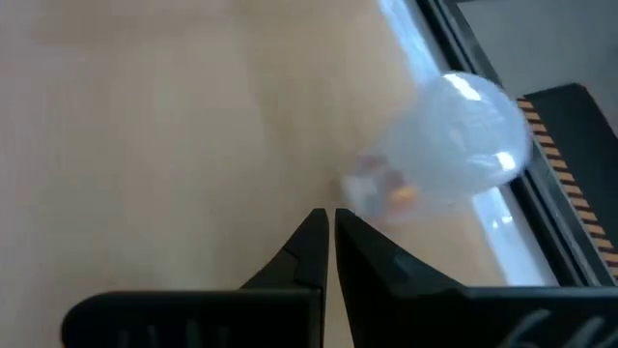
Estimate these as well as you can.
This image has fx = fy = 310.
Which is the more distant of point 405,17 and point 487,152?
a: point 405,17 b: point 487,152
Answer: a
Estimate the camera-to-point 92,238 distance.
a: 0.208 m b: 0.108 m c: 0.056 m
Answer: b
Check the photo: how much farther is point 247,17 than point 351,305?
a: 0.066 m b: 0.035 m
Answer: a
